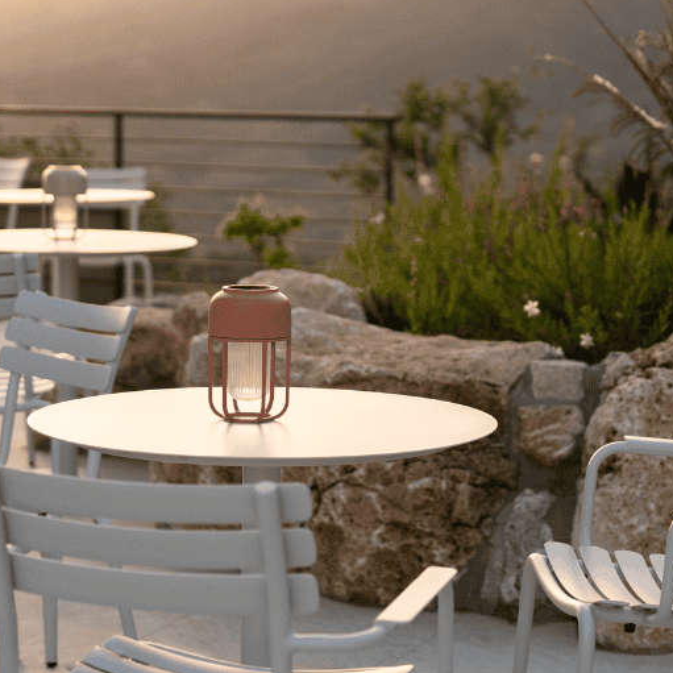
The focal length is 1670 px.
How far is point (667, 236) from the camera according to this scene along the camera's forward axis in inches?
173

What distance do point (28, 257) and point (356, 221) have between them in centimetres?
155

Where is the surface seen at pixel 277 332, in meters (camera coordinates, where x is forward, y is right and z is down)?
(2.48, -0.09, -0.01)

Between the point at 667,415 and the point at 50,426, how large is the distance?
1.67 meters

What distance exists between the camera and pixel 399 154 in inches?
455

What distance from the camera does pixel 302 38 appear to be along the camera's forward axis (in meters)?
26.4

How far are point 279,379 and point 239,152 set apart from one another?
26.2 meters

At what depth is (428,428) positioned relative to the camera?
2.41m

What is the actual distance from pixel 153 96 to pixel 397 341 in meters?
23.3

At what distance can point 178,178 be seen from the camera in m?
27.6

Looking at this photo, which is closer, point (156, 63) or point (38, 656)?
point (38, 656)

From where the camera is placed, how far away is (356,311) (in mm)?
4651

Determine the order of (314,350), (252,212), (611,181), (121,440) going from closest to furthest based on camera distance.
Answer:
(121,440) < (314,350) < (611,181) < (252,212)

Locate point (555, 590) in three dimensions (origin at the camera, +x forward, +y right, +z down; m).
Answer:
(2.53, 0.33, 0.38)

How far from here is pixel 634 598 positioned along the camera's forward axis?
8.22 ft

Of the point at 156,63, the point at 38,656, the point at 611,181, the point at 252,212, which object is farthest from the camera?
the point at 156,63

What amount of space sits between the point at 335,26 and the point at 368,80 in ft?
3.41

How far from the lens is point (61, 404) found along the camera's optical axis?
8.57 ft

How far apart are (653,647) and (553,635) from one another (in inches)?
9.2

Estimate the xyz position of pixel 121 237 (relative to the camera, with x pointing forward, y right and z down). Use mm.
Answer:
(5465, -707, -325)

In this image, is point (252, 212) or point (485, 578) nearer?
point (485, 578)

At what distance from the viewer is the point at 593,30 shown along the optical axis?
78.8ft

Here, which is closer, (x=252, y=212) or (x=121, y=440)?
(x=121, y=440)
